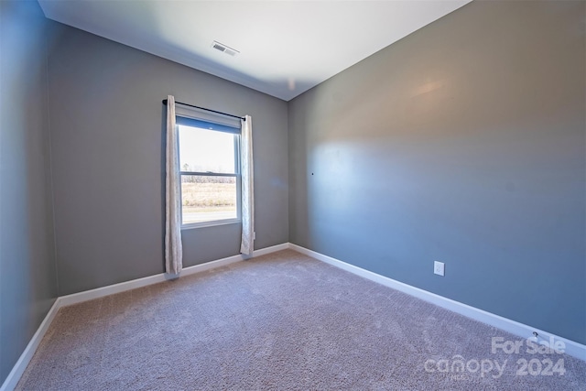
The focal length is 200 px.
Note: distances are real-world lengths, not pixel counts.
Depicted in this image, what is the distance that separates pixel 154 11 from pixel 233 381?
2.91 meters

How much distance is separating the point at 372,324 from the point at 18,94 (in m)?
3.08

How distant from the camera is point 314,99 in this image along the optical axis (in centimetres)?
313

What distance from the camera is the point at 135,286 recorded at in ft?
7.43

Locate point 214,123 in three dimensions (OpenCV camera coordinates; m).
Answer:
(-1.08, -1.00, 2.81)

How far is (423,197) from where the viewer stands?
2.03m

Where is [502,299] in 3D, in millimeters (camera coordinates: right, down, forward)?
(1655, 826, 1608)

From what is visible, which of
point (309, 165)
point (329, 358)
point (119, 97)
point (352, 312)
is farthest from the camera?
point (309, 165)

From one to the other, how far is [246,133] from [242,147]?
23 cm

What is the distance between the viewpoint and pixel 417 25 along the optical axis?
195 cm

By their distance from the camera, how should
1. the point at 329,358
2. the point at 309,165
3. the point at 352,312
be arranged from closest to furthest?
the point at 329,358
the point at 352,312
the point at 309,165

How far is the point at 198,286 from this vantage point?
7.68ft

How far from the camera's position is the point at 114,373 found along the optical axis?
1242mm

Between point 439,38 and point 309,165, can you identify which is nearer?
point 439,38

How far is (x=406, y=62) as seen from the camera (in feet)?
6.88

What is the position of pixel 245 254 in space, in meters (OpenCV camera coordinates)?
(-0.72, 0.90, 3.12)

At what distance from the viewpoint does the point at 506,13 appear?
5.04 ft

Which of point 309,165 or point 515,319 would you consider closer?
point 515,319

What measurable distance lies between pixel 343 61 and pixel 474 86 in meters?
1.44

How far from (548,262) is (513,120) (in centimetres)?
105

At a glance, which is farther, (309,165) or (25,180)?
(309,165)

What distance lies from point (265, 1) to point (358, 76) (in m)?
1.35

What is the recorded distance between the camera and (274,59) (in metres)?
2.47
